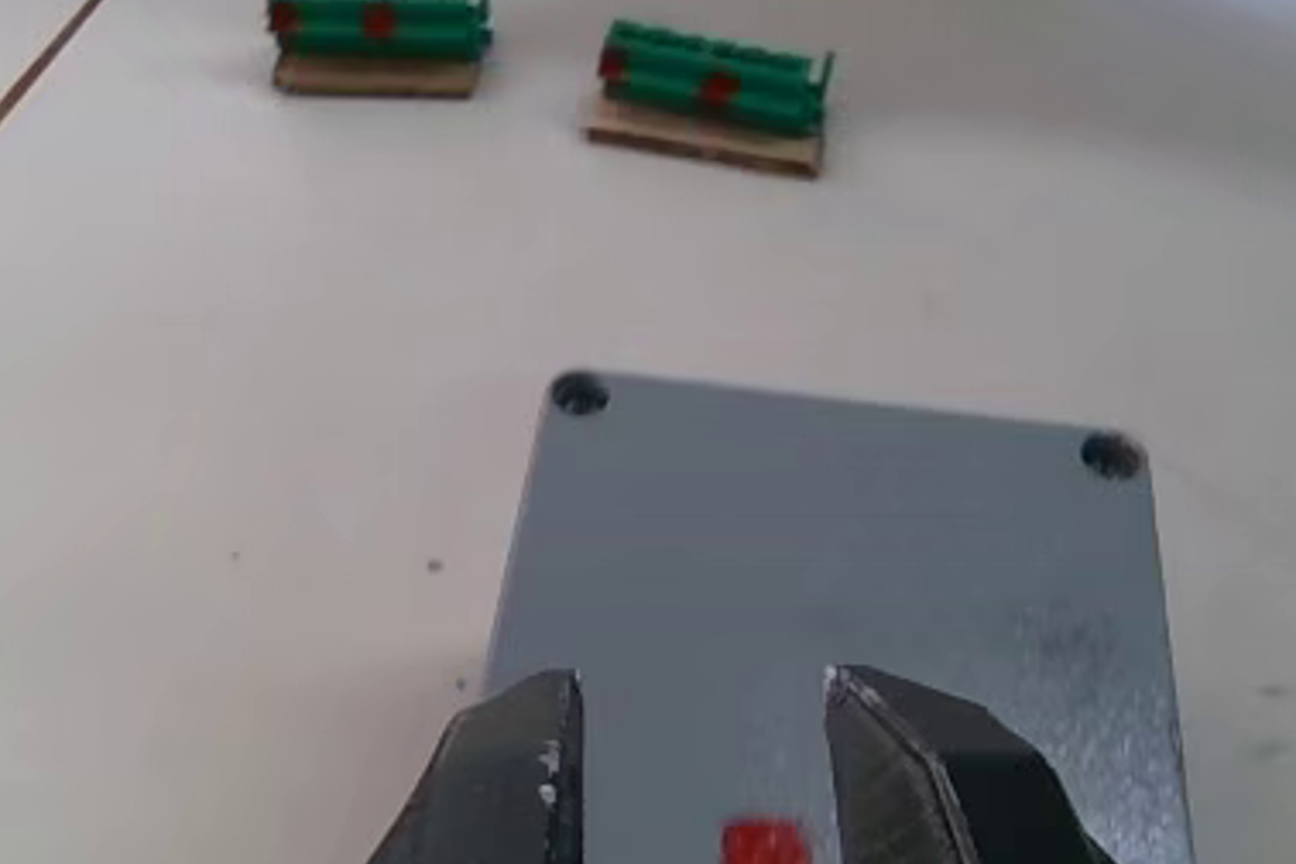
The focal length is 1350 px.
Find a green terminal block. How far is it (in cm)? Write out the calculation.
Position in the image: (656, 66)
Opposite edges: (600, 62), (823, 97)
Apparent size = sqrt((823 - 600)**2 + (97 - 62)**2) = 226 px
True size ~ 4.7 cm
Distance = focal length * true size / apparent size = 1350 * 4.7 / 226 = 28.1 cm
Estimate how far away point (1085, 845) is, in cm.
7.1
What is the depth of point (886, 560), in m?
0.159
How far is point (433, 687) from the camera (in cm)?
21.1
